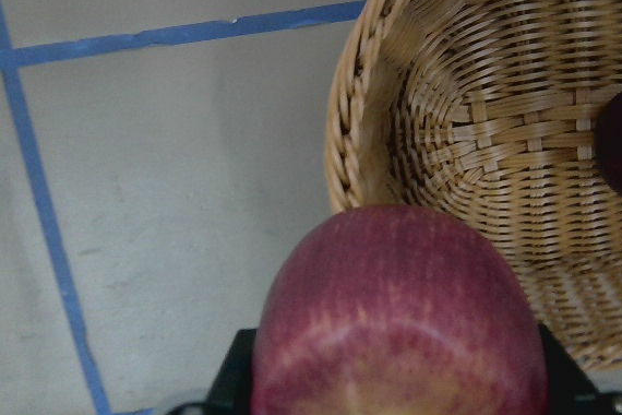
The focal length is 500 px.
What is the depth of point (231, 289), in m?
0.317
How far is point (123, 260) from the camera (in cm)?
30.8
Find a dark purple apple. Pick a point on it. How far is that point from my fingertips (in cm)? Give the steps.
Where the fingertips would meet: at (389, 349), depth ~ 16.0 cm
Dark purple apple: at (398, 321), depth ~ 11.2 cm
Forward = object depth - fingertip depth = 11.2 - 16.0 = -4.8 cm
Right of the fingertips ~ -0.1 cm
Down from the fingertips ~ -2.4 cm
Total distance = sqrt(forward**2 + right**2 + down**2) = sqrt((-4.8)**2 + (-0.1)**2 + (-2.4)**2) = 5.4 cm
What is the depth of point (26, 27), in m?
0.275
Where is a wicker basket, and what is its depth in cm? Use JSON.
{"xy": [527, 10], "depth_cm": 28.6}
